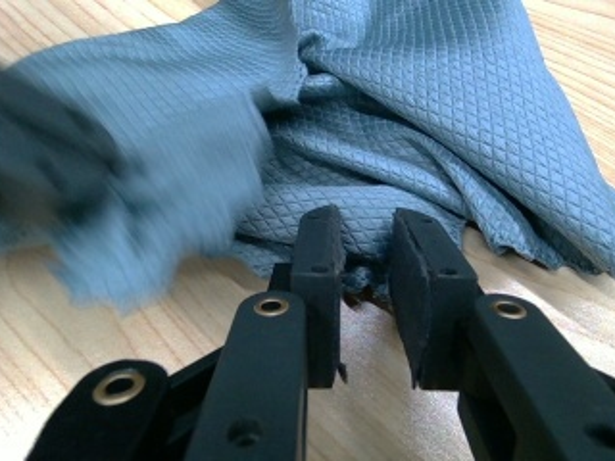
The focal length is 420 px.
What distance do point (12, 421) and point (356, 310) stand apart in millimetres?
82

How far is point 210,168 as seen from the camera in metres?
0.098

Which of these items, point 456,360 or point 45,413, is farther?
point 45,413

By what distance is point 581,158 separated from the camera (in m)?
0.098

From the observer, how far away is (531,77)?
10.7 cm

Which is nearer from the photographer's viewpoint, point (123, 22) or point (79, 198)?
point (79, 198)

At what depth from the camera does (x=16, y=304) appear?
4.42 inches

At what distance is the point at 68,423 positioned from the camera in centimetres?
4.9

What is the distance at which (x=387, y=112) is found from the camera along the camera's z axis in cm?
12.3

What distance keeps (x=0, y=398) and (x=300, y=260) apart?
0.083 meters

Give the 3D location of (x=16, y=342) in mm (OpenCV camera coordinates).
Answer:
(-72, 28, 107)

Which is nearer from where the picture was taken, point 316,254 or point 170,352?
point 316,254

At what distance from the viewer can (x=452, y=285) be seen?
0.066 m

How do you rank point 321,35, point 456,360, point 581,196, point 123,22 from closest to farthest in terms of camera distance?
point 456,360 < point 581,196 < point 321,35 < point 123,22

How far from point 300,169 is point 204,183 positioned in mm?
31

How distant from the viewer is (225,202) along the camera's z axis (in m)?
0.096

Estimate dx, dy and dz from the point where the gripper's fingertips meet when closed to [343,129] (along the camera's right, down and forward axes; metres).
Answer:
(-0.005, -0.036, 0.011)

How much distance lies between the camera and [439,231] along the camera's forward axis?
0.082 metres

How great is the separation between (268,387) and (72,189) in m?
0.048

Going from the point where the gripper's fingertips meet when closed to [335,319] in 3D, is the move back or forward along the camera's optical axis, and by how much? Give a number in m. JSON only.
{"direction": "back", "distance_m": 0.042}

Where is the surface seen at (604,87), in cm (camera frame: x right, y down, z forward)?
(10.9, -5.3, 14.6)

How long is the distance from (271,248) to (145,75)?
59 mm

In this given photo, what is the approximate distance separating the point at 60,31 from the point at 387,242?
6.35 inches

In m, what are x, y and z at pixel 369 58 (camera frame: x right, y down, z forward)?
(0.018, -0.049, 0.117)

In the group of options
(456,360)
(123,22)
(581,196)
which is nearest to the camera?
(456,360)

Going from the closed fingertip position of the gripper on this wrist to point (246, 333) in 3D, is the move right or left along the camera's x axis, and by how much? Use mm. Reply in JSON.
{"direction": "left", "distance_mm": 24}

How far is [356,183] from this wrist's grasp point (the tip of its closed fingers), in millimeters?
19
